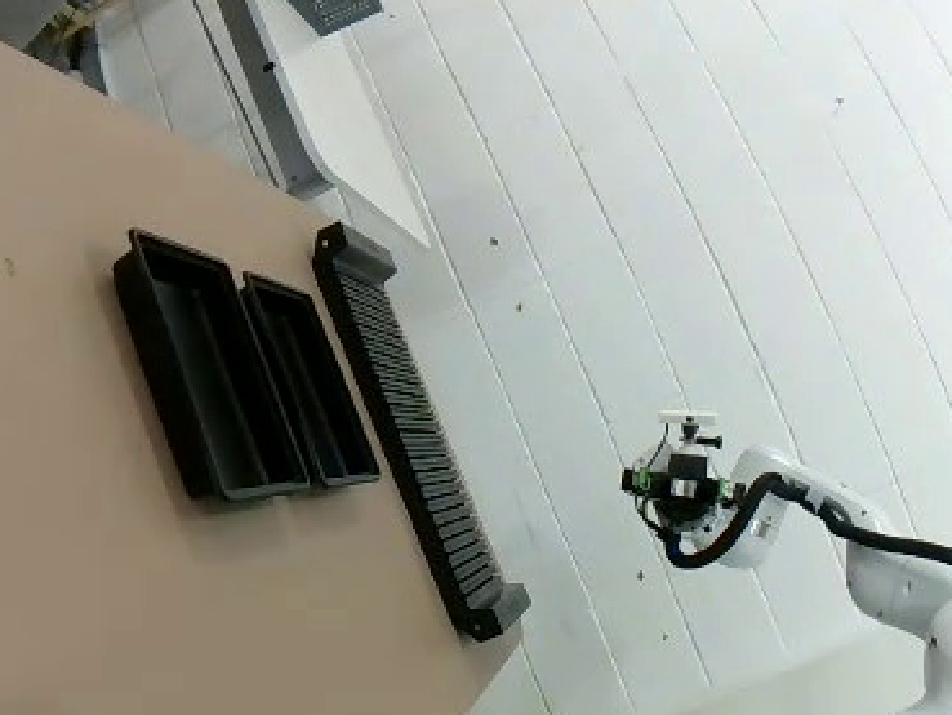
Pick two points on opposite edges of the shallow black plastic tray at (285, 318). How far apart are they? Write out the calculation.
True size ≈ 19.0 cm
Edges: (270, 279), (350, 483)
Apparent size = √((350 − 270)² + (483 − 279)²) = 219 px
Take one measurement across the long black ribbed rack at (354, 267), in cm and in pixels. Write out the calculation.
True size ≈ 47.7 cm
Edges: (333, 224), (499, 633)
Apparent size = √((499 − 333)² + (633 − 224)²) = 441 px
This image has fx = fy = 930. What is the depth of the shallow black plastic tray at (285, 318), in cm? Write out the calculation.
Depth = focal length × true size ÷ apparent size = 930 × 19.0 ÷ 219 = 80.7 cm
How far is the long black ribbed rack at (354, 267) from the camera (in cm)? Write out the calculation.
Depth = focal length × true size ÷ apparent size = 930 × 47.7 ÷ 441 = 100.6 cm
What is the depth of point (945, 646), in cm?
89.3
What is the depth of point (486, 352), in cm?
219.5
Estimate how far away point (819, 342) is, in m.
2.02
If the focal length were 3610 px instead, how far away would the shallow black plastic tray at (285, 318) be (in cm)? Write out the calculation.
Depth = focal length × true size ÷ apparent size = 3610 × 19.0 ÷ 219 = 313.2 cm
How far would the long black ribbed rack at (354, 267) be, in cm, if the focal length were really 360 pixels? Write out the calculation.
Depth = focal length × true size ÷ apparent size = 360 × 47.7 ÷ 441 = 38.9 cm
